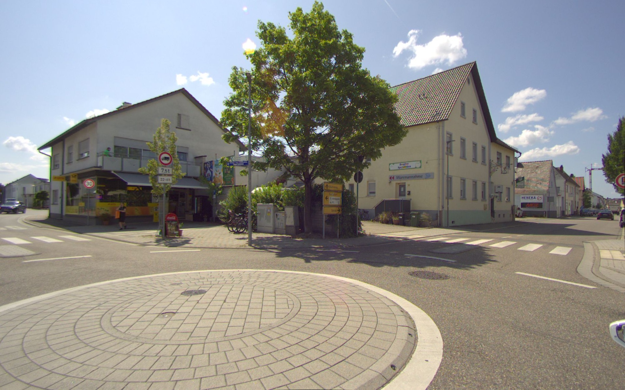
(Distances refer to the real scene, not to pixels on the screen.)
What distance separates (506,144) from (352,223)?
2851 centimetres

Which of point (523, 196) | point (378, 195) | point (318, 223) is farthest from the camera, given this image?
point (523, 196)

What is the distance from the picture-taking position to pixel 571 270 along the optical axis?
26.3 ft

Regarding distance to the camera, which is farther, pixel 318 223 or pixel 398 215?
pixel 398 215

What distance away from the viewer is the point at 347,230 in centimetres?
1622

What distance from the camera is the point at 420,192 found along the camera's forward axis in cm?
2552

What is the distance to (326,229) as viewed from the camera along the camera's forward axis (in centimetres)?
1608

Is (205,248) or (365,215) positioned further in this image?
(365,215)

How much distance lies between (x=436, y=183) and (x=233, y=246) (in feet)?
59.1

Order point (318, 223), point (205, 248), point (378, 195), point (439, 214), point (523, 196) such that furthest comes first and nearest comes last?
point (523, 196)
point (378, 195)
point (439, 214)
point (318, 223)
point (205, 248)

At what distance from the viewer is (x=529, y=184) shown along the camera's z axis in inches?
2115

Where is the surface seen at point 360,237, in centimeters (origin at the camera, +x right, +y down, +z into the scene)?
(209, 178, 1467)

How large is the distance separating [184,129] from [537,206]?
2122 inches

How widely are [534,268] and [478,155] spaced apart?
25320 millimetres

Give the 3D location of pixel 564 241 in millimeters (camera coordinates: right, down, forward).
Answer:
(11173, 1918, 14365)

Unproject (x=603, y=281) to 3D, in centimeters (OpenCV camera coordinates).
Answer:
(623, 175, 693)

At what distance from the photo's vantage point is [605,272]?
303 inches

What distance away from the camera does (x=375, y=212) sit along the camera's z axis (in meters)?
26.9

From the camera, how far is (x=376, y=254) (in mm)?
9331

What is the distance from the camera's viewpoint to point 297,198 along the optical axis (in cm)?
1690

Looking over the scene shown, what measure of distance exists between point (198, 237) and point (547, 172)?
6031 centimetres

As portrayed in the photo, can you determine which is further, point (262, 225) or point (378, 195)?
point (378, 195)

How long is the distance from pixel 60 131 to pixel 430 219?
94.7ft
